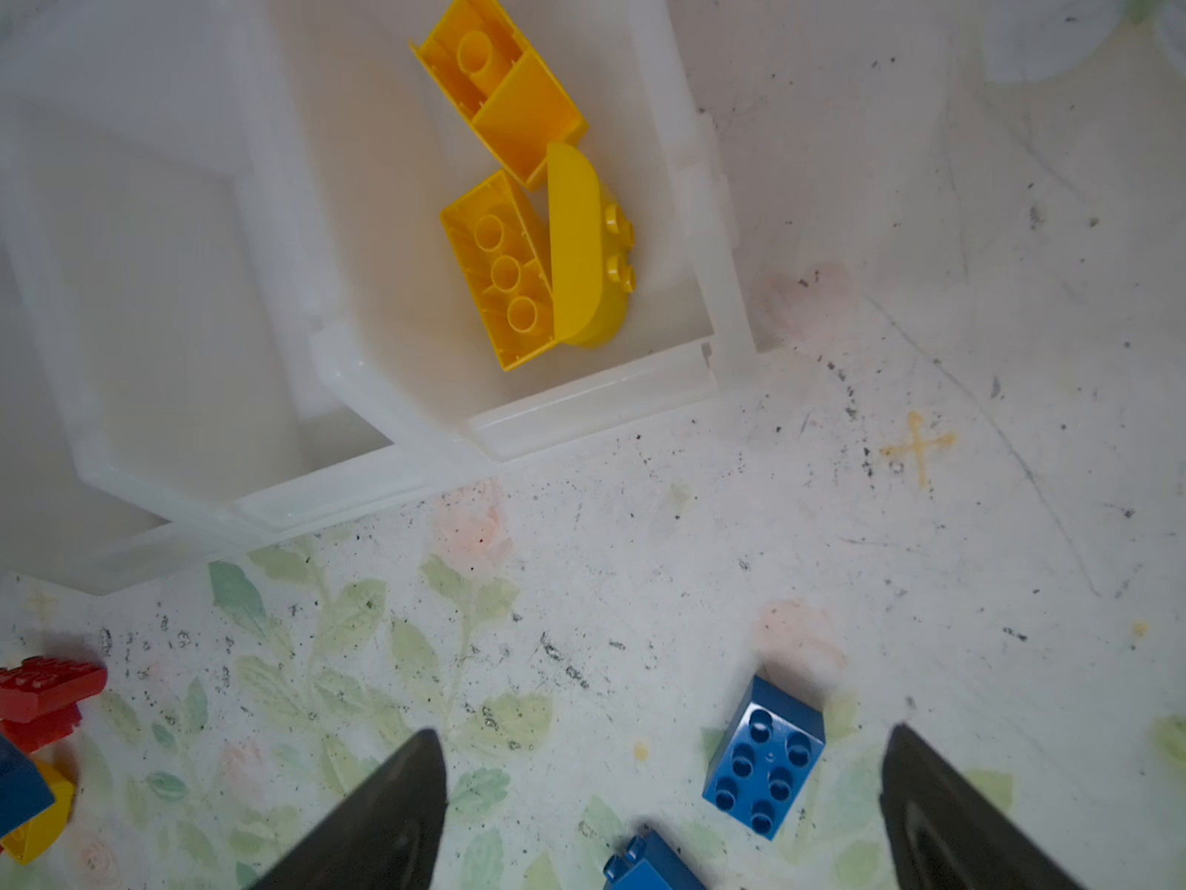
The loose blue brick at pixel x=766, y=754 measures 3.5 cm across.
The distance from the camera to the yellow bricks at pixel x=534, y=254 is 19.9 cm.
